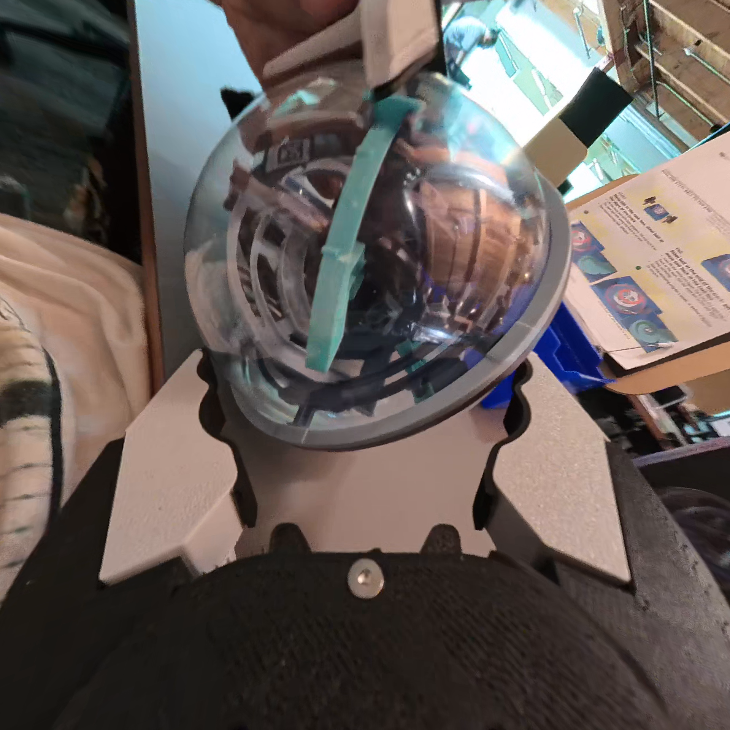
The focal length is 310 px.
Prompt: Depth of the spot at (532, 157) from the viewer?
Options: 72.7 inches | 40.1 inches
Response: 72.7 inches

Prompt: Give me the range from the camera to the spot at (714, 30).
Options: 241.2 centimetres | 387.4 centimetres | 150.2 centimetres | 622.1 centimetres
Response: 387.4 centimetres

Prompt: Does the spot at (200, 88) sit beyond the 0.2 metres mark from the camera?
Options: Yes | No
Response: Yes

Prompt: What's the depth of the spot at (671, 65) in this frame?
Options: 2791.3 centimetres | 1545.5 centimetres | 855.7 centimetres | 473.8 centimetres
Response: 473.8 centimetres

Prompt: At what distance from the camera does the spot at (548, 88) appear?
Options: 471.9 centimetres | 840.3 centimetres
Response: 471.9 centimetres

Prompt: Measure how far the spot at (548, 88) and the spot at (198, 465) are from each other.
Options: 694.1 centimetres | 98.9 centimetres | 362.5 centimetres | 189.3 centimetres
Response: 694.1 centimetres

